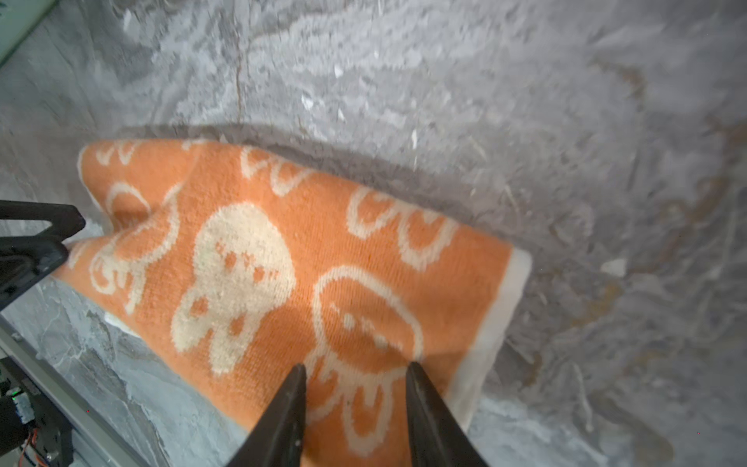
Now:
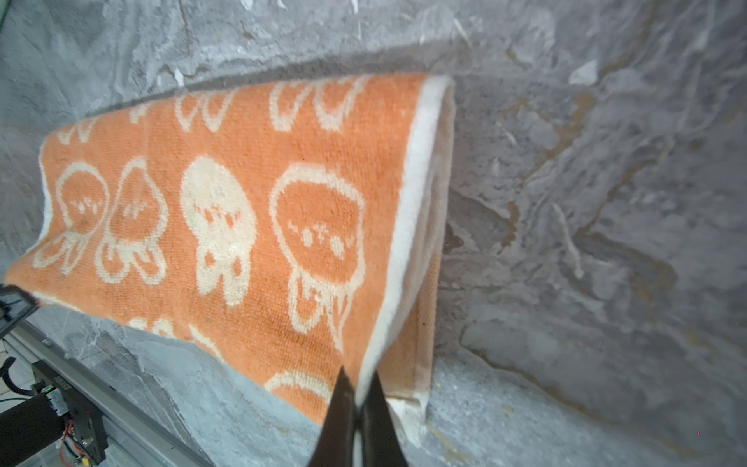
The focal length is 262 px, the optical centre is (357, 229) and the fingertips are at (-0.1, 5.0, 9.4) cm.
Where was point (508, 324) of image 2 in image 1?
[519, 453]
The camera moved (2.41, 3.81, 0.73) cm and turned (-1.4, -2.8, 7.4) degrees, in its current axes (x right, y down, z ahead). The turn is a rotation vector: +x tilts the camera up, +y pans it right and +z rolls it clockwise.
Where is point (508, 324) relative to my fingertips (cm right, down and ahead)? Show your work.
Match in image 1: (519, 453)
Lens distortion: small, but non-square pixels can throw off triangulation
Depth by eye ≈ 9.2 cm
Right of the camera ≈ 5.3 cm
Down from the camera ≈ 3.1 cm
Offset = (right, down, depth) - fingertips = (5.3, 3.1, 9.2) - (-0.1, 5.0, 9.4) = (5.4, -1.9, -0.2) cm
Would the fingertips close on that exact spot? no
